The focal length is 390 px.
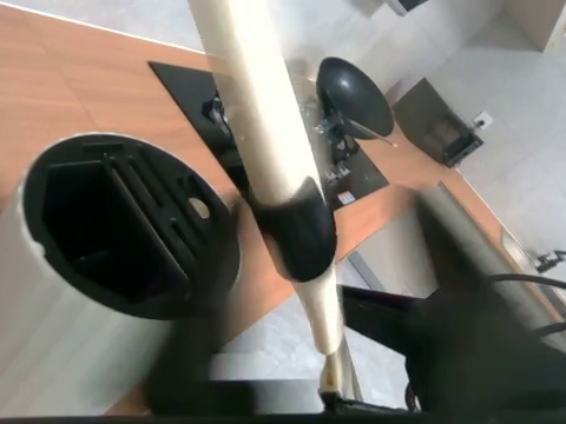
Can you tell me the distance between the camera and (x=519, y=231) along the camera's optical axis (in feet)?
4.58

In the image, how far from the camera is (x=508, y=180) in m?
1.42

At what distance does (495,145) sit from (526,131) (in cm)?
11.2

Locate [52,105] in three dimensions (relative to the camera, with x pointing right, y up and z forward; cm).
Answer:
(-31.6, 14.6, 53.3)

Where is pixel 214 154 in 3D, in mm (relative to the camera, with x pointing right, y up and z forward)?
(-123, 102, 689)

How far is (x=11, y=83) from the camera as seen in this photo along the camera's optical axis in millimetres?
504

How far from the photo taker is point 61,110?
0.54 meters

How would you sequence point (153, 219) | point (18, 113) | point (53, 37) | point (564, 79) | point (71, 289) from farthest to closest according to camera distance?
point (564, 79)
point (53, 37)
point (18, 113)
point (153, 219)
point (71, 289)

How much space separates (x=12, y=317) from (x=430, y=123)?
1.41 m

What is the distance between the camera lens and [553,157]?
52.45 inches

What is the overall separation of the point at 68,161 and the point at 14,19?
509 millimetres

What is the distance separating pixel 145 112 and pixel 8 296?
0.48m

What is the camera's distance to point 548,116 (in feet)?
4.32

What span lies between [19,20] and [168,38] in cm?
27.9

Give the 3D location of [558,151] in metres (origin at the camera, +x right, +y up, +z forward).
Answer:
(0.996, 0.220, 1.318)

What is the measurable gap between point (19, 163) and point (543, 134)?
155.4cm

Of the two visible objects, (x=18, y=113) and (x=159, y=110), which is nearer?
(x=18, y=113)

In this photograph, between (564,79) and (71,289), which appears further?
(564,79)

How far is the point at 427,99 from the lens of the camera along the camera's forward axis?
1.41m

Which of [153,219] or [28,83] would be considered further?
[28,83]

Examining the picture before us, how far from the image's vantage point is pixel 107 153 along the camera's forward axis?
25.8 cm

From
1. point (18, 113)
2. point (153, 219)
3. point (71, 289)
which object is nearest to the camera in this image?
point (71, 289)

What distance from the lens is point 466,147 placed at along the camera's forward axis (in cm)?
135.5
